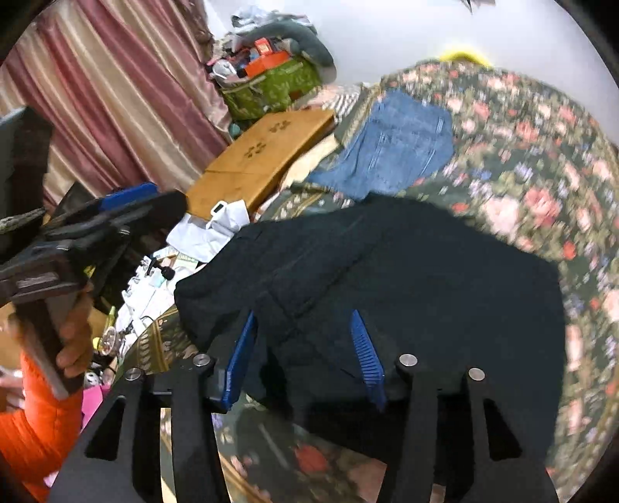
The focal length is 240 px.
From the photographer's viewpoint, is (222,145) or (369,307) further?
(222,145)

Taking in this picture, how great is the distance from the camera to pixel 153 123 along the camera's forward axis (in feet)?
3.716

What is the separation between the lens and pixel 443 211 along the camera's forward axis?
0.208m

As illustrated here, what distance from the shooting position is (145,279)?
66.4 cm

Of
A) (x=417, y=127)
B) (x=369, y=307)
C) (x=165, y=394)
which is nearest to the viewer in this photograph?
(x=165, y=394)

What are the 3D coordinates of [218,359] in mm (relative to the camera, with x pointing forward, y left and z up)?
(76, 30, -36)

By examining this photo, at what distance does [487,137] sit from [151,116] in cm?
166.7

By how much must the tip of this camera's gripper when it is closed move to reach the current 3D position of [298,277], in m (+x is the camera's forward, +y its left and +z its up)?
(0.069, 0.004, 0.020)

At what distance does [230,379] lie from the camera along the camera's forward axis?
68 millimetres

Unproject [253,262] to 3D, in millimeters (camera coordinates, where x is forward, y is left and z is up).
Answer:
(311, 64, -8)

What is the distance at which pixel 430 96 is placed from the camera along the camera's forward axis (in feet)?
1.433

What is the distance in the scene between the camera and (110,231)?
81 millimetres

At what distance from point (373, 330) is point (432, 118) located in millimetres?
525

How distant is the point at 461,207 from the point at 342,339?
0.199 meters

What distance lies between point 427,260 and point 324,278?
0.280ft

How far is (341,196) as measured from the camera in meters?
0.407

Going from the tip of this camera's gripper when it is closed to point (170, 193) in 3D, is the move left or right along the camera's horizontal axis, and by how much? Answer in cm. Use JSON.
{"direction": "left", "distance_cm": 6.7}

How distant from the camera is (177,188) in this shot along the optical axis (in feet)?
4.524

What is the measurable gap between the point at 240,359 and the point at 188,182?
162.0 cm

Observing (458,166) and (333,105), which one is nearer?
(458,166)

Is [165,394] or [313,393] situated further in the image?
[313,393]

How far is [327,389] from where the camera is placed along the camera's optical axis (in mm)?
127

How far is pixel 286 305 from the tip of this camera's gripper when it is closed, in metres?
0.054

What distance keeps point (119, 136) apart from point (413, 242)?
1.619m

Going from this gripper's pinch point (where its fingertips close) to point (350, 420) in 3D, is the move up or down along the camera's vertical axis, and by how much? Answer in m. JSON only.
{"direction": "down", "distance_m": 0.055}

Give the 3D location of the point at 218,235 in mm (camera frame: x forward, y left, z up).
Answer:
(500, 181, 47)

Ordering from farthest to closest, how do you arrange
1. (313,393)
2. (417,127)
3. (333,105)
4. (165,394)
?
(333,105), (417,127), (313,393), (165,394)
